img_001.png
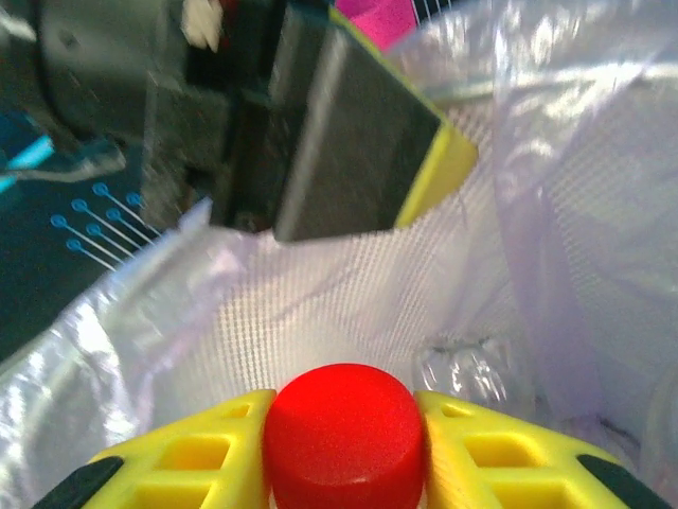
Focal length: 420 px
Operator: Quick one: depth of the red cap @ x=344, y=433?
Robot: Estimated at 75 mm.
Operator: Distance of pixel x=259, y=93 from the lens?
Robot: The depth is 108 mm.
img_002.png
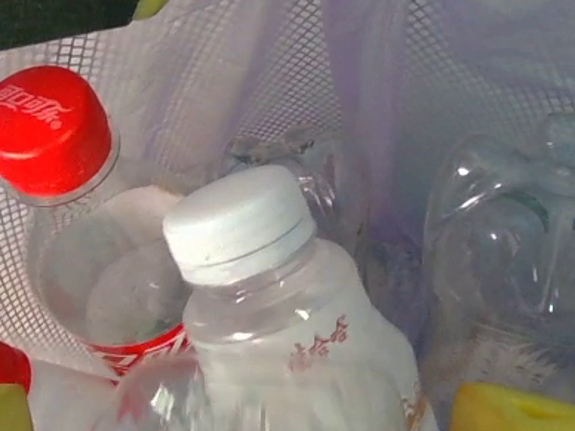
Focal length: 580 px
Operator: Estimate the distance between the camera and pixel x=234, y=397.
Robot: That's 151 mm.
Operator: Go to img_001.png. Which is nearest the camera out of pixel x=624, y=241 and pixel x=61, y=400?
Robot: Closer: pixel x=61, y=400
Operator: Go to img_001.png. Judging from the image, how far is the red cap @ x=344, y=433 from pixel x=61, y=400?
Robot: Roughly 90 mm.
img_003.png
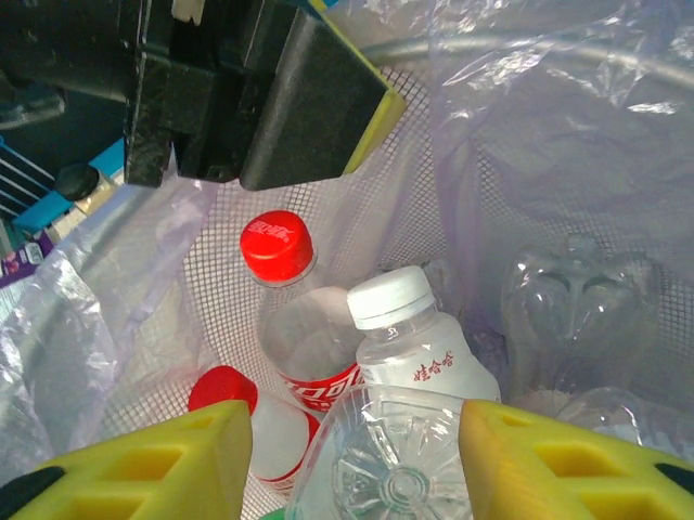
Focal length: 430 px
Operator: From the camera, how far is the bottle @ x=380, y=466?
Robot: The camera is 183 mm from the bottle @ x=380, y=466.
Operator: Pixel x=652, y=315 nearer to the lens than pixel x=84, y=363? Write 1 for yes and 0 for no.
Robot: 0
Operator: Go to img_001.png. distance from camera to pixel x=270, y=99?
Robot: Around 106 mm.
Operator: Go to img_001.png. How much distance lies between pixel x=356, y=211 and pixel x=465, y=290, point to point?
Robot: They're about 97 mm apart.
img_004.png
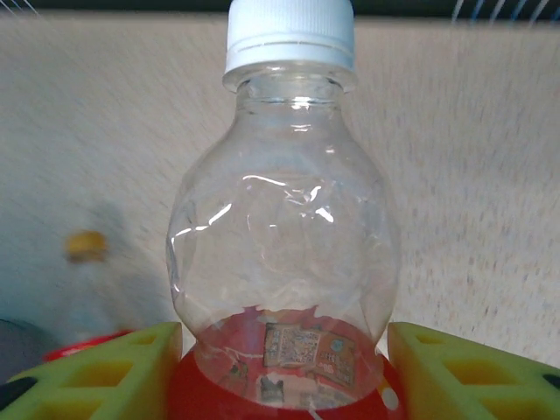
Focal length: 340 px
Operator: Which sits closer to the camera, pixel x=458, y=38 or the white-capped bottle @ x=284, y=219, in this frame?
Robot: The nearer one is the white-capped bottle @ x=284, y=219.
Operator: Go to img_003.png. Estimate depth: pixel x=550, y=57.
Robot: Depth: 133 mm.
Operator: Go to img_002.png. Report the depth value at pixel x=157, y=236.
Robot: Estimated at 180 mm.
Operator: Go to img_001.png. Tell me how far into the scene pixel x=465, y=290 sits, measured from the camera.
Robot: I'd say 197 mm.
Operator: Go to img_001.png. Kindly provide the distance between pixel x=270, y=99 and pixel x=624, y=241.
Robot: I'd say 124 mm.
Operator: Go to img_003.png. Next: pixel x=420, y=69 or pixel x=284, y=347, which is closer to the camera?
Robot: That's pixel x=420, y=69.
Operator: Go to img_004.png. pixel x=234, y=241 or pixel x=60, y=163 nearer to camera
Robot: That's pixel x=234, y=241.
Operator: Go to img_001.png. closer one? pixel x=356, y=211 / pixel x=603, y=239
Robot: It's pixel x=356, y=211.
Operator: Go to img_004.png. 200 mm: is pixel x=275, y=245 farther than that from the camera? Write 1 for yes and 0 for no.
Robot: 0
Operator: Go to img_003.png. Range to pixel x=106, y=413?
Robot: Its depth is about 155 mm.
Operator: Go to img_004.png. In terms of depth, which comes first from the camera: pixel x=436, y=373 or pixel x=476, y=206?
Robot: Pixel x=436, y=373 is in front.
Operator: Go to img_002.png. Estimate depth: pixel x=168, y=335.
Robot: The depth is 190 mm.
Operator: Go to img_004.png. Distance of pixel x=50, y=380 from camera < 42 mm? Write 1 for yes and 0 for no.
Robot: 0
